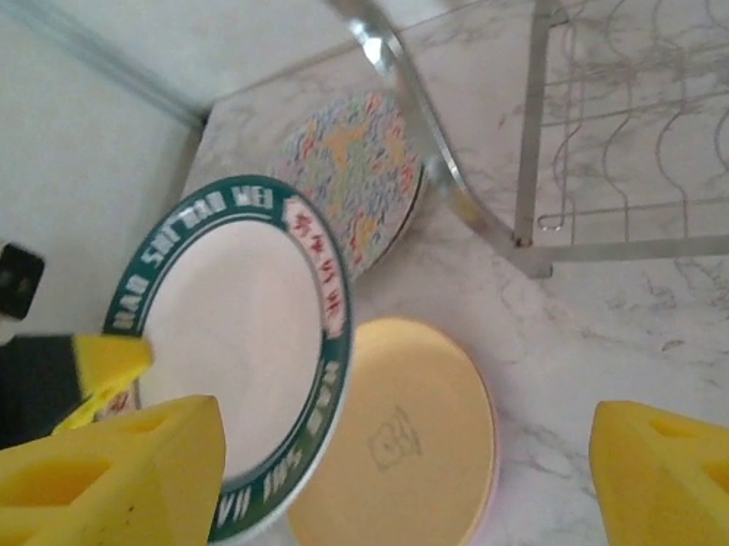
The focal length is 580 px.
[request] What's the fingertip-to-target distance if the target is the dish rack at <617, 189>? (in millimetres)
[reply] 402 mm
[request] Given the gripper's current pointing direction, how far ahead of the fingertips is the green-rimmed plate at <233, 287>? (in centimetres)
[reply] 19.3 cm
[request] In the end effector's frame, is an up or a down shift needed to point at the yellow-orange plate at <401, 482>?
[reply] Down
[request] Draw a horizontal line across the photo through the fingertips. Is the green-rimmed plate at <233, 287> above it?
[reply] Yes
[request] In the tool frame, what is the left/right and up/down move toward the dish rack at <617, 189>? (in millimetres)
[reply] Right: 164 mm, down: 106 mm
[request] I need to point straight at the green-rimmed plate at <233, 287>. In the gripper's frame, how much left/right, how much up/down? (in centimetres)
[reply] Left: 9.4 cm, down: 9.8 cm
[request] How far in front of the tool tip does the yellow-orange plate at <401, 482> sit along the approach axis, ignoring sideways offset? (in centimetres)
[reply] 24.6 cm
